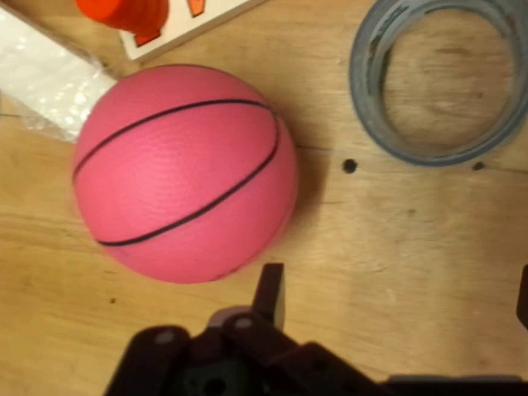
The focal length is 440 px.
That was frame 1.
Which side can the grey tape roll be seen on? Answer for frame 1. Right.
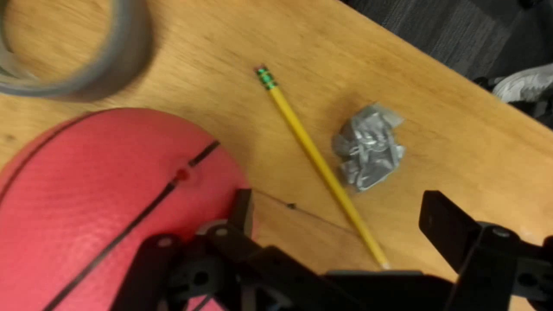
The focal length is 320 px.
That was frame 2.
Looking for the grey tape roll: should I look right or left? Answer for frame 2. Left.
